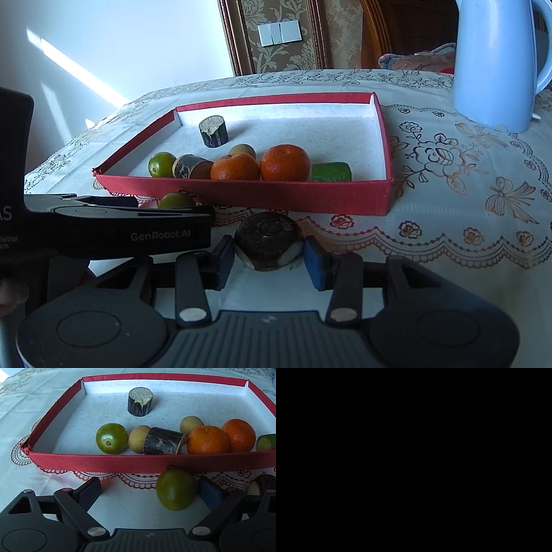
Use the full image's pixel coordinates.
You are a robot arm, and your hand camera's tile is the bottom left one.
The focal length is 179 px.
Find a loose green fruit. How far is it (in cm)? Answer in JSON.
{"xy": [176, 489], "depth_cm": 13.2}
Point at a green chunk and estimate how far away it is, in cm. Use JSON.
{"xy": [272, 441], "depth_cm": 16.1}
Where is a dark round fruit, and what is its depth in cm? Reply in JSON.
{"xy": [267, 483], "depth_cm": 12.7}
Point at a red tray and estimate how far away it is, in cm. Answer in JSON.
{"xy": [165, 462], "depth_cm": 15.1}
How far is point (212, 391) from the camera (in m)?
0.308
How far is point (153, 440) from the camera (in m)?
0.166
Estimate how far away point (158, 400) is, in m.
0.287
